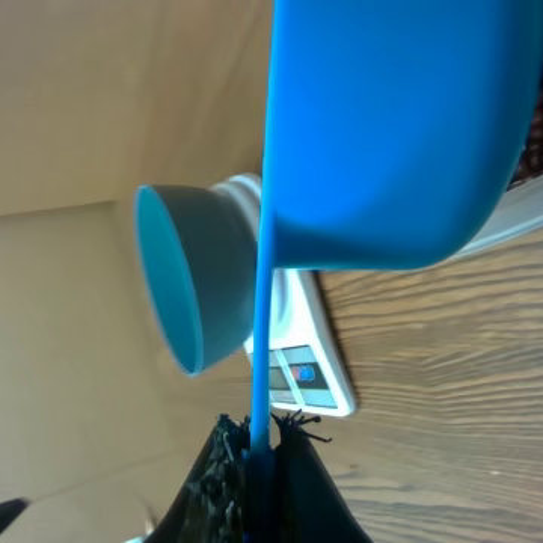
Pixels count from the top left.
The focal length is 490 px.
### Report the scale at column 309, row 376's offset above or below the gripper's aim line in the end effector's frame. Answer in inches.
down 7 inches

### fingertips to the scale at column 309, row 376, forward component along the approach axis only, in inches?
approximately 10 inches

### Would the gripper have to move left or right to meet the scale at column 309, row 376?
right

